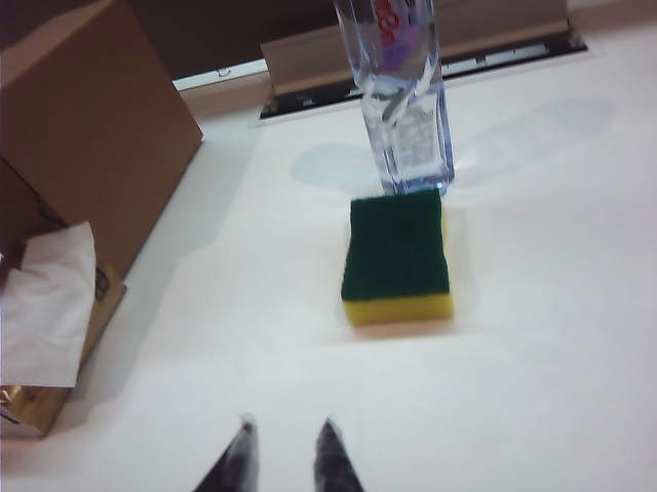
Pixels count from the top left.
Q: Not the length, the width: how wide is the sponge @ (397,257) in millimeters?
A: 66
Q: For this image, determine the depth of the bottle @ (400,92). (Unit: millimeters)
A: 321
